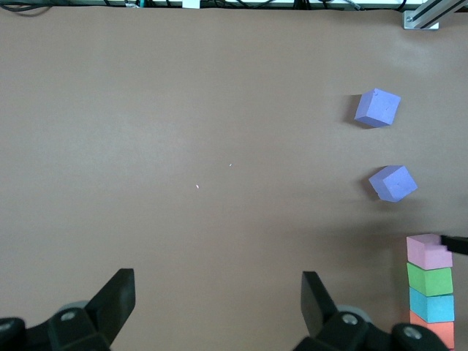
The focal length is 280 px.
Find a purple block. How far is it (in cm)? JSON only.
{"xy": [377, 106], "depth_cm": 59.3}
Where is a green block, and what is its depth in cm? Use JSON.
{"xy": [433, 281], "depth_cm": 61.7}
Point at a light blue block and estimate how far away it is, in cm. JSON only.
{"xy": [433, 308], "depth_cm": 62.0}
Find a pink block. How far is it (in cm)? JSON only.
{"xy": [426, 252], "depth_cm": 60.9}
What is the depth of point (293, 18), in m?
0.64
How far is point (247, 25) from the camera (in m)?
0.64
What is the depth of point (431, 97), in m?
0.66
